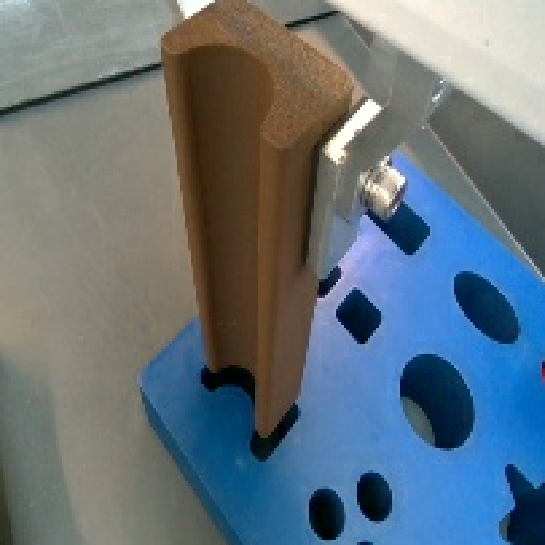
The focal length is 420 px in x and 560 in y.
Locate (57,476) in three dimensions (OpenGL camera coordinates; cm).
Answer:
(-13.0, -9.3, -24.5)

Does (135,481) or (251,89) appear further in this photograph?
(135,481)

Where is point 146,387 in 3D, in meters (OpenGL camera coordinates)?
(-0.069, -0.047, -0.225)

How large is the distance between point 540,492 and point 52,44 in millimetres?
447

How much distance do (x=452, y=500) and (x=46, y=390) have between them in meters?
0.247

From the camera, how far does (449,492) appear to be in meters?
0.223

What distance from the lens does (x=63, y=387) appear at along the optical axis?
0.268m

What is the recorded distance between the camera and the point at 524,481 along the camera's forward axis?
9.16 inches

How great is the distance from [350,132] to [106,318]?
238 mm

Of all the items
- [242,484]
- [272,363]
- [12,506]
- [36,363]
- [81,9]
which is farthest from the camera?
[81,9]

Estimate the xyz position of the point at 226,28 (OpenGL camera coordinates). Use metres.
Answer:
(-0.013, 0.053, -0.120)

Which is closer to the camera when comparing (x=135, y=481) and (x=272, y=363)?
(x=272, y=363)

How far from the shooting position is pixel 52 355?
0.276 metres

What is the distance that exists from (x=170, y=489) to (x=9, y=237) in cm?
19.4

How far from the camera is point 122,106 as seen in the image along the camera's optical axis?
384 millimetres

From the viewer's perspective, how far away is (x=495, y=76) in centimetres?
6.9

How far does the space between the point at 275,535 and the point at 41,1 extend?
380mm

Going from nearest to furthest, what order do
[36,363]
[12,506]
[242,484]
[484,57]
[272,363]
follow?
[484,57] < [272,363] < [242,484] < [12,506] < [36,363]

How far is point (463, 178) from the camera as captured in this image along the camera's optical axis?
0.395m

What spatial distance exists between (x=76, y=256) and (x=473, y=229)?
29.2 cm

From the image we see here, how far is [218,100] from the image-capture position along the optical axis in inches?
5.06

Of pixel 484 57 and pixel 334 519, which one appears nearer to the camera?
pixel 484 57

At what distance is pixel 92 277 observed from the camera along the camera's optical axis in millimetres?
305
